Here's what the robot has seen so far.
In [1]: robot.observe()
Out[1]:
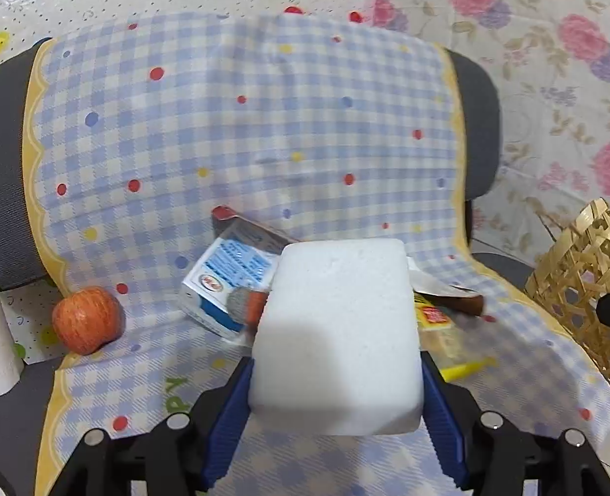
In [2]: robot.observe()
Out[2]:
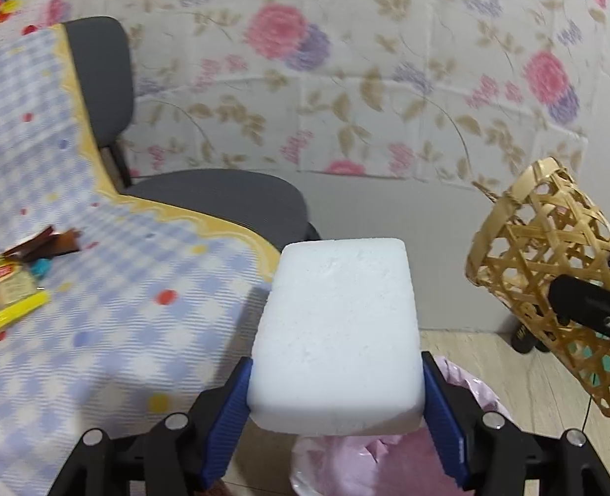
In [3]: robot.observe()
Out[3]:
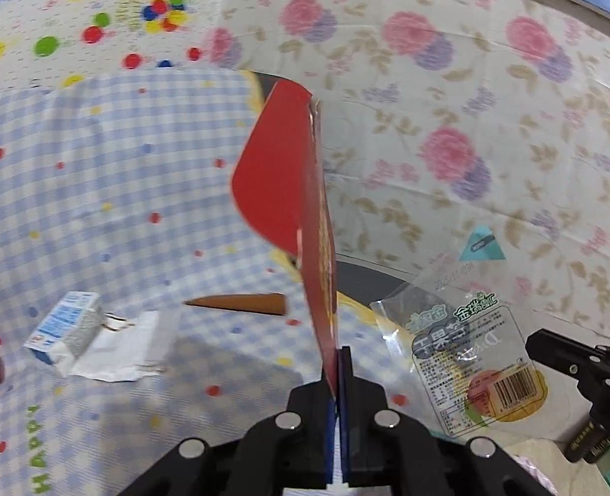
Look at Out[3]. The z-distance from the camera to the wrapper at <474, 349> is 16.4cm.
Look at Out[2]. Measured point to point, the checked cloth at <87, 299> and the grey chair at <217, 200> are 17.1cm apart.
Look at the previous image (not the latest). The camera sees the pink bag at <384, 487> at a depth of 31.6cm.
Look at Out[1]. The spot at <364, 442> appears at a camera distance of 17.4cm.
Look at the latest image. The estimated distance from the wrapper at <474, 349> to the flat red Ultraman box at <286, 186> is 15.9cm.
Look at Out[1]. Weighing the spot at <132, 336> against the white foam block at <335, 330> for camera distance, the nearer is the white foam block at <335, 330>.
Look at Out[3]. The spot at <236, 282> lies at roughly 47.2cm from the camera.
